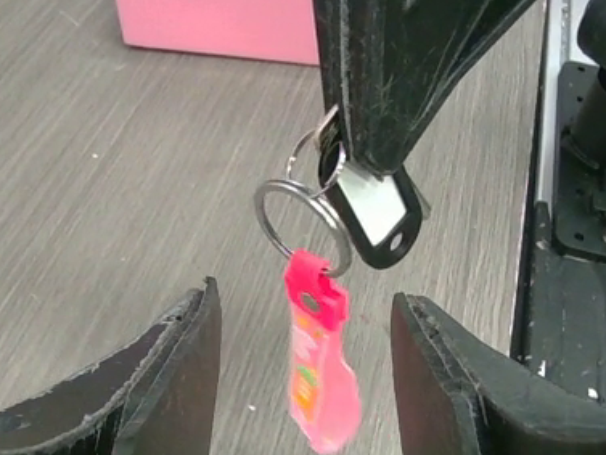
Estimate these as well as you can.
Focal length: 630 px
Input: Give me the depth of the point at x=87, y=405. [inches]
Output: Depth: 3.2 in.
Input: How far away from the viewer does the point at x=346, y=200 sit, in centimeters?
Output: The camera is 14.9 cm from the point at x=346, y=200.
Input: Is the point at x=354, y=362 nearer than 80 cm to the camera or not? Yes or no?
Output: yes
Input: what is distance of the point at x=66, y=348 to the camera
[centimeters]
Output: I'd say 34.2 cm.
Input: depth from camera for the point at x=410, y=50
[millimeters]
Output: It's 133 mm away.
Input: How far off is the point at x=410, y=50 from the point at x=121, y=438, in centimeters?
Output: Looks like 9.7 cm.
